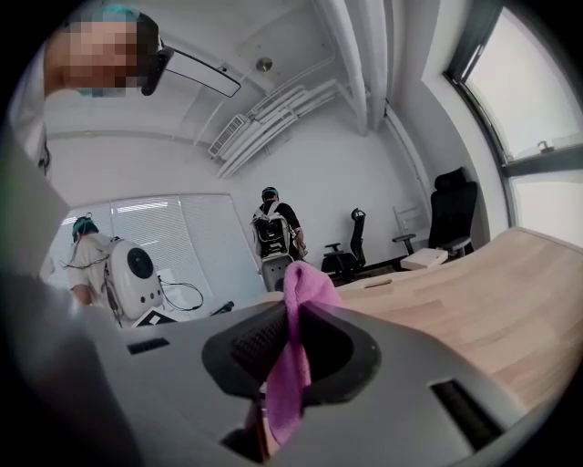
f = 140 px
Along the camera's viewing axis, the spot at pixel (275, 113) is 5.5ft out.
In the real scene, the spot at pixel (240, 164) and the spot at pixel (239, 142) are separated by 1.6ft, point to point.
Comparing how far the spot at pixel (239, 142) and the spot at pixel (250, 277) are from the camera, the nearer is the spot at pixel (239, 142).
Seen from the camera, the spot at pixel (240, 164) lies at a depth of 8.0ft.
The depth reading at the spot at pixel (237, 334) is 0.2ft.
